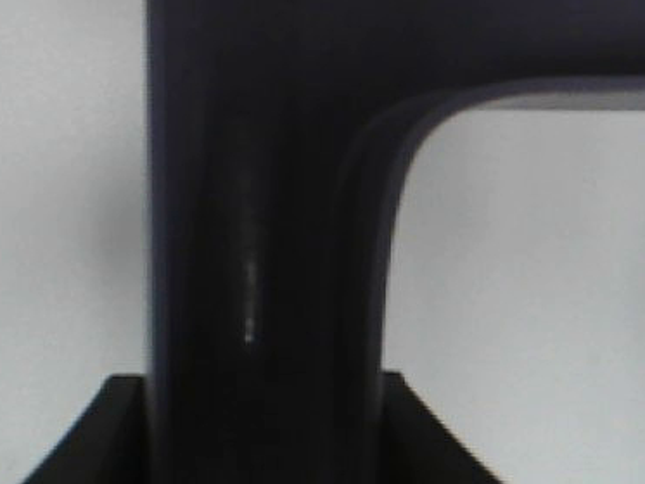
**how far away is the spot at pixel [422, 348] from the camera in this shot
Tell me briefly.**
Approximately 191 mm.

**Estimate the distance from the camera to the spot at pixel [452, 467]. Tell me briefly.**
93 mm.

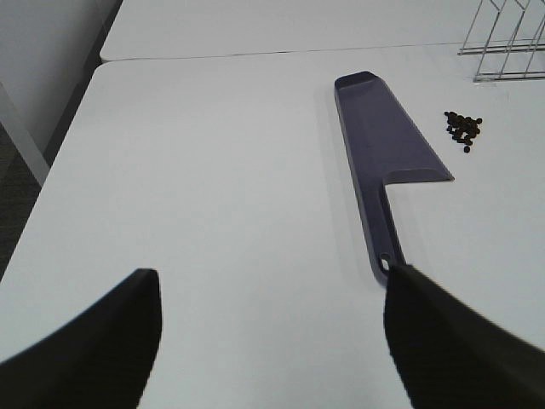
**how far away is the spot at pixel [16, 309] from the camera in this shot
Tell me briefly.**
Approximately 395 mm.

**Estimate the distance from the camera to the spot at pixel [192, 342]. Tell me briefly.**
365 mm.

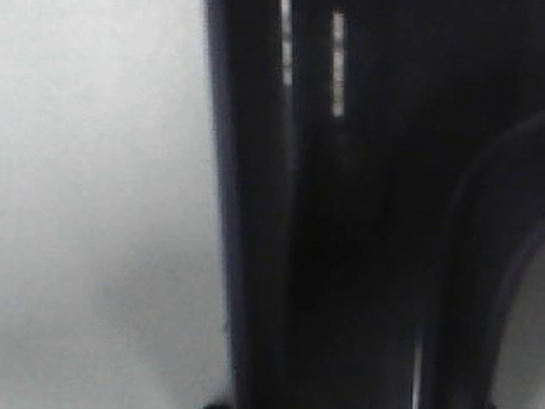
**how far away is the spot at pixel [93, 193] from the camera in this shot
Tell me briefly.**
Approximately 105 mm.

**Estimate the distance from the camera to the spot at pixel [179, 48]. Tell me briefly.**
98 mm.

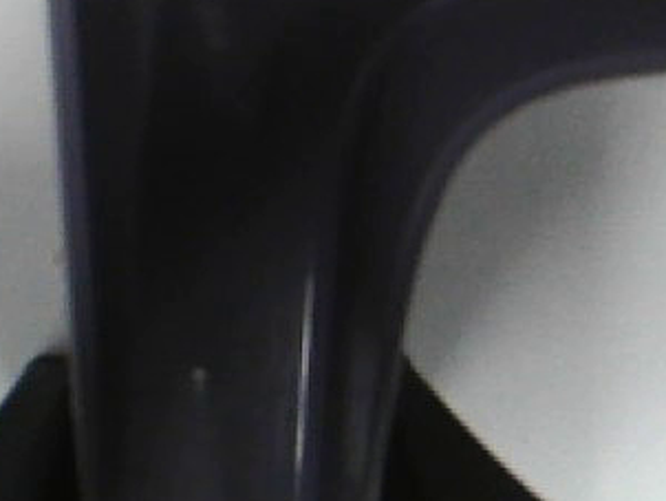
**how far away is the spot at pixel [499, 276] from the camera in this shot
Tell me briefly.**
Approximately 119 mm.

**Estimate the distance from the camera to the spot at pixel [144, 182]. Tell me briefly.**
112 mm.

